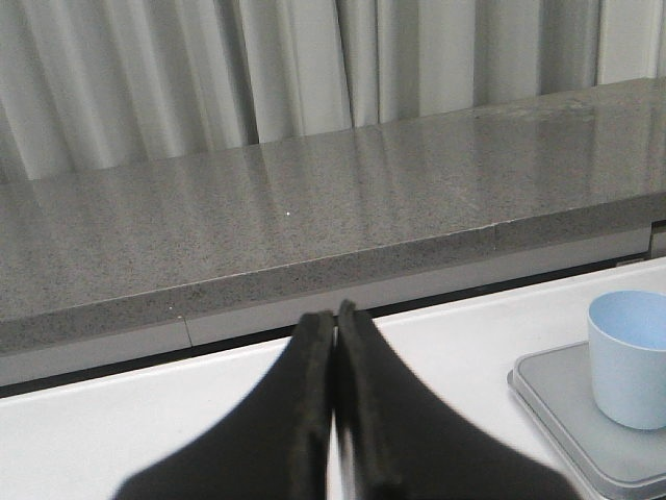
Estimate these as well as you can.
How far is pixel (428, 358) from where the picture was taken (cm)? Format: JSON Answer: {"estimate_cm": 54.4}
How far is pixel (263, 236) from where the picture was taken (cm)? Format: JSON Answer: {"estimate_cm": 65.5}
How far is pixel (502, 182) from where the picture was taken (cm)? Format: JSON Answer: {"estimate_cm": 72.3}
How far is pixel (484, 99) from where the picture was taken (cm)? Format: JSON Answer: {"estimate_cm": 124.9}
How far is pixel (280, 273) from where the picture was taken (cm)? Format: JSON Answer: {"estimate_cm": 57.6}
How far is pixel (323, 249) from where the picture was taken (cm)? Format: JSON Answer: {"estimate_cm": 59.7}
